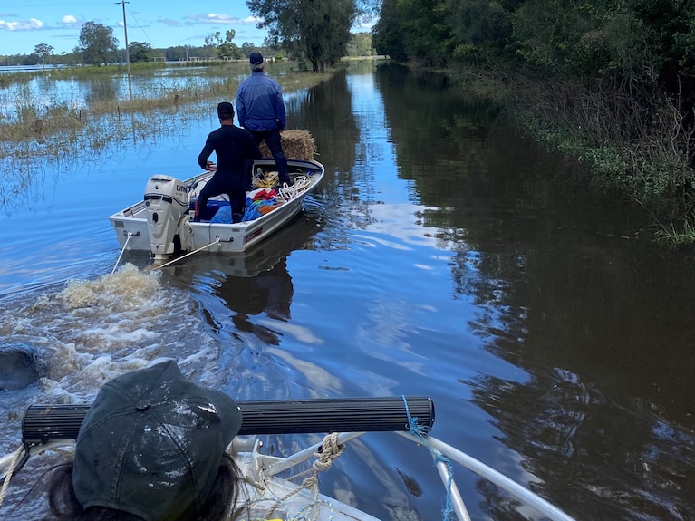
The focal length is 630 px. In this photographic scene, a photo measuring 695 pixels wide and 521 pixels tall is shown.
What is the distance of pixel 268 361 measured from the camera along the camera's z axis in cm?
556

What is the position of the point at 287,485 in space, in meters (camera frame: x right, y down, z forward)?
(-0.25, 0.92, 2.62)

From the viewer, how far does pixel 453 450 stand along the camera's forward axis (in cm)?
218

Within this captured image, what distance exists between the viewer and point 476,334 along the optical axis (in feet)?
19.2

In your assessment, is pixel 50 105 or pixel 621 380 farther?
pixel 50 105

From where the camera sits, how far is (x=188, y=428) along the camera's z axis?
1514 mm

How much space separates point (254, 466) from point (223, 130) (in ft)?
21.2

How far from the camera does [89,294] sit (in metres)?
6.87

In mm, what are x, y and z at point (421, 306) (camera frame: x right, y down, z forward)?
(771, 479, 6568)

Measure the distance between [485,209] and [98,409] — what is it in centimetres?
925

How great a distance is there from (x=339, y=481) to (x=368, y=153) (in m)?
12.9

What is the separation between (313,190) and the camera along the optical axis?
12224 millimetres

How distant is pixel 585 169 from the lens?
12.9 metres

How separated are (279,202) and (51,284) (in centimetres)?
337

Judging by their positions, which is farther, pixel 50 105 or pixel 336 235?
pixel 50 105

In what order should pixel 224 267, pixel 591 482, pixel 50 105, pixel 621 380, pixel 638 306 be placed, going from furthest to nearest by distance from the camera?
1. pixel 50 105
2. pixel 224 267
3. pixel 638 306
4. pixel 621 380
5. pixel 591 482

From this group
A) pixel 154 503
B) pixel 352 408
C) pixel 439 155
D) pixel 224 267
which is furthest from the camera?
pixel 439 155

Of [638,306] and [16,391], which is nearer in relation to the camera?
[16,391]

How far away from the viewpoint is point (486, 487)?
150 inches

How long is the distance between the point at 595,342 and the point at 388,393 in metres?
2.00

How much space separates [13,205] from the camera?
11.5m

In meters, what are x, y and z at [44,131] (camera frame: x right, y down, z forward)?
(-8.95, -3.81, 19.02)

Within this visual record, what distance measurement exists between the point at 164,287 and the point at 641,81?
9344 mm
